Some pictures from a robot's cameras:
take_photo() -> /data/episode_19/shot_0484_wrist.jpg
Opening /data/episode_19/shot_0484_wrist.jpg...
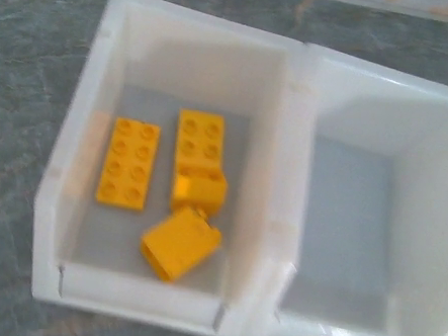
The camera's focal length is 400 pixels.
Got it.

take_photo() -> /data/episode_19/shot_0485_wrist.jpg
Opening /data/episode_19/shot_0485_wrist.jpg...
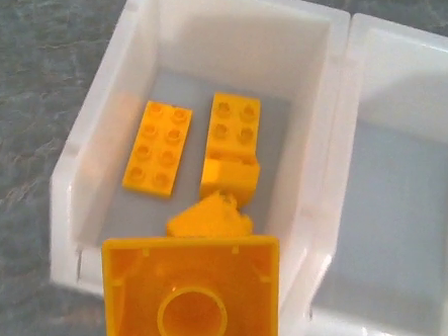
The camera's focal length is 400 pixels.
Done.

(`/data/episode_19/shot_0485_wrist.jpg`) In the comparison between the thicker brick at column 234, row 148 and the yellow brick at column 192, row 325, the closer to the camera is the yellow brick.
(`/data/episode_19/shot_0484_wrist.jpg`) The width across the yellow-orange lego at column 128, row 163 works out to 1.3 inches.
